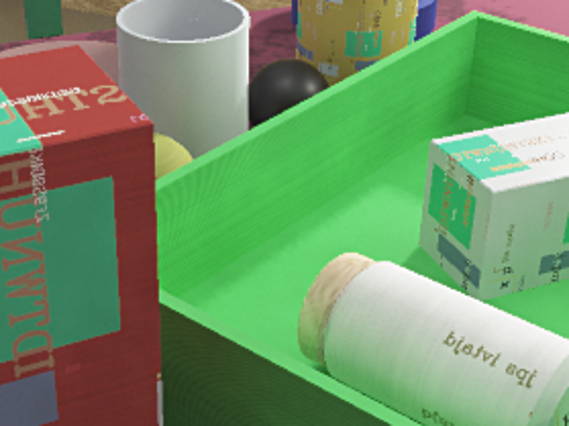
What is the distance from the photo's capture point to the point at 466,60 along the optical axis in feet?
2.555

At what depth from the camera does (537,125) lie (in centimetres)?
64.4

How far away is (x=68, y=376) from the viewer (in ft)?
1.300

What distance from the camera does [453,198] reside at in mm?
615

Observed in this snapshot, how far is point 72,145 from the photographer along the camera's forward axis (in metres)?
0.354

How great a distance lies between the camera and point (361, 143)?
2.318ft

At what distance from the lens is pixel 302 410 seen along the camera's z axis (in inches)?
17.70
